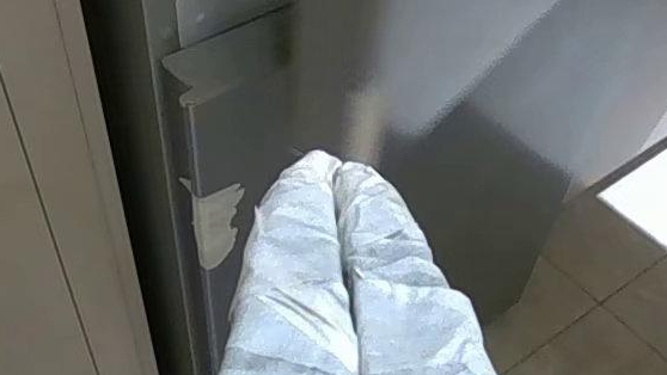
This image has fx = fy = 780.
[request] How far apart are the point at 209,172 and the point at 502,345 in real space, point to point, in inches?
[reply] approx. 34.8 in
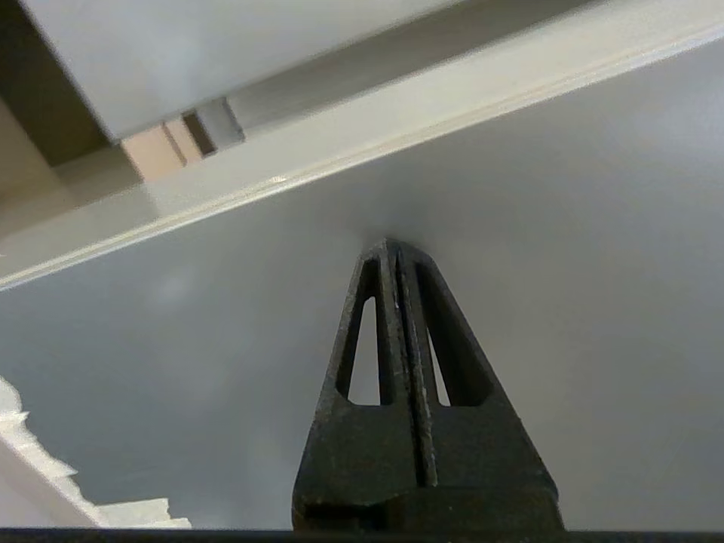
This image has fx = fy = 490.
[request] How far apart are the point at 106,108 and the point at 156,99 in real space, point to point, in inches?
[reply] approx. 1.4 in
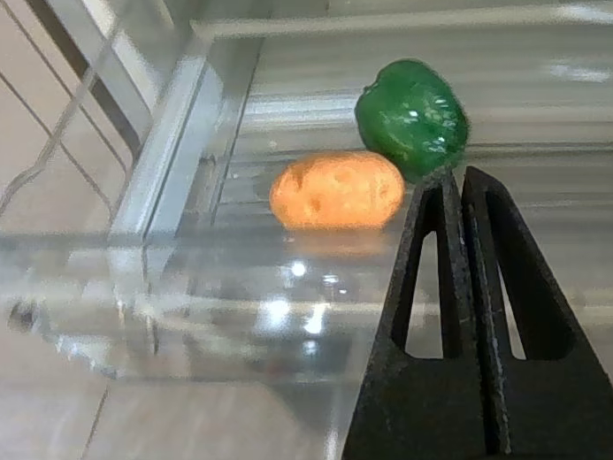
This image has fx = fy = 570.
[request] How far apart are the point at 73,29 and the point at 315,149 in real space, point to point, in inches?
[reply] approx. 8.7 in
